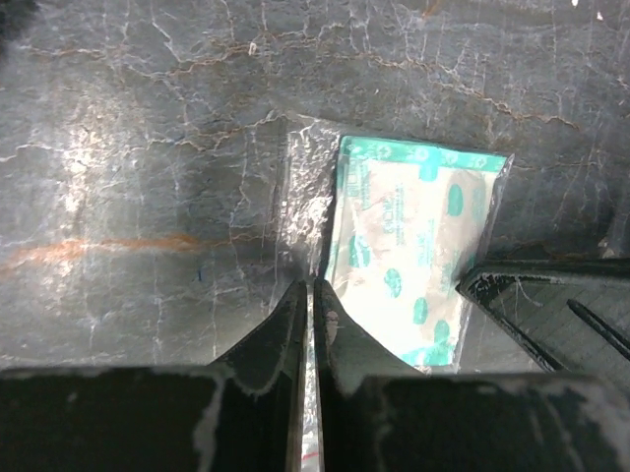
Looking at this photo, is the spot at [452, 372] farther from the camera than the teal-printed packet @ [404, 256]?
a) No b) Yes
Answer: b)
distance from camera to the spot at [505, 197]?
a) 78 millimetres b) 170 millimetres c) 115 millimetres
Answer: b)
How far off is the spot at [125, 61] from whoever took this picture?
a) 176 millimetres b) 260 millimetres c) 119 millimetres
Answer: c)
